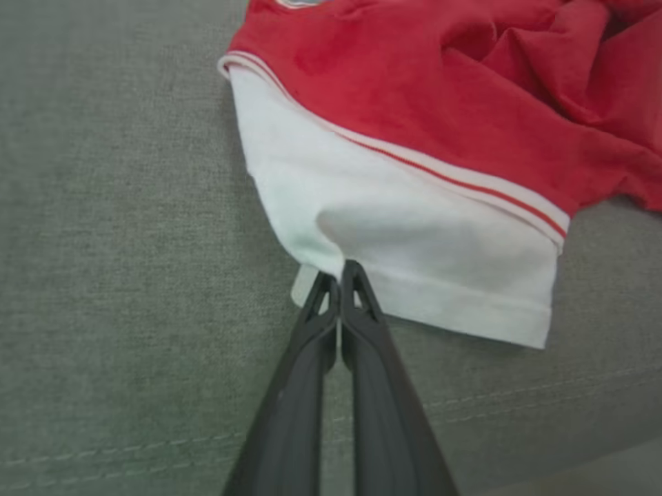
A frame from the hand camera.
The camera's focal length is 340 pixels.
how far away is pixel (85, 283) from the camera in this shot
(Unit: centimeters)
9.8
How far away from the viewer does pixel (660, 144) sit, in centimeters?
17.6
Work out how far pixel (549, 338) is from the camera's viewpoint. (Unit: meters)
0.137
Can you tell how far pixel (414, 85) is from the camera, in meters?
0.143
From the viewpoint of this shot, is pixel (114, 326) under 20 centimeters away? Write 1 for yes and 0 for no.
1
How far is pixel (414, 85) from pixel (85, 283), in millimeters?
143
